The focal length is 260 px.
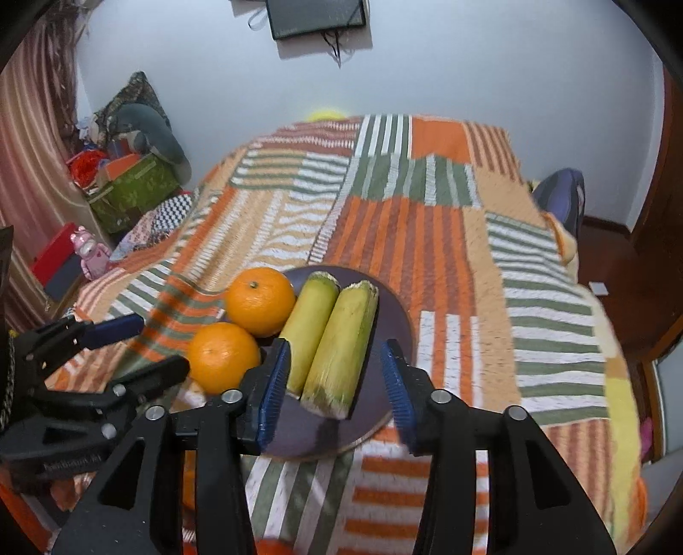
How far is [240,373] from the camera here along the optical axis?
0.614 feet

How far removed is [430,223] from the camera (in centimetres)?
32.0

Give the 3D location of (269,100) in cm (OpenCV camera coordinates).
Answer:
(-31.2, -87.2, 100.9)

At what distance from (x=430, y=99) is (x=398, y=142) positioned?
79.0 centimetres

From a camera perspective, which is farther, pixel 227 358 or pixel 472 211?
pixel 472 211

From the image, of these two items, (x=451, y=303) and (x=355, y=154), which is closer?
(x=451, y=303)

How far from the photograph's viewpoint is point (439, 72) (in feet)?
2.60

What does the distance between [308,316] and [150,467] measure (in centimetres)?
18.0

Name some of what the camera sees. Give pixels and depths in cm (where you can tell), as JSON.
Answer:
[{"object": "blue seat", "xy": [559, 197]}, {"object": "pink toy", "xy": [91, 252]}, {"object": "corn", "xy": [341, 341], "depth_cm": 19.1}, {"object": "green box", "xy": [136, 188], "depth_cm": 105.4}, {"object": "plate", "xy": [396, 324], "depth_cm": 21.2}, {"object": "dark screen", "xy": [316, 16]}]

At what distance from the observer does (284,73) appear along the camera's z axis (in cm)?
90.3

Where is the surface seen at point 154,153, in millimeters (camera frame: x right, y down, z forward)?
(-1029, -740, 1116)

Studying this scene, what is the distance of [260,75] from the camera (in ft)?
2.99

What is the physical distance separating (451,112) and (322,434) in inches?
50.36

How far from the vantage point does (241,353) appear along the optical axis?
19.2 centimetres

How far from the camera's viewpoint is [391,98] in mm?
942

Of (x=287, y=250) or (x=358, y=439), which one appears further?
(x=287, y=250)

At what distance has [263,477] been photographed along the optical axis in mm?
151

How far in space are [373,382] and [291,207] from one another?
0.947 feet
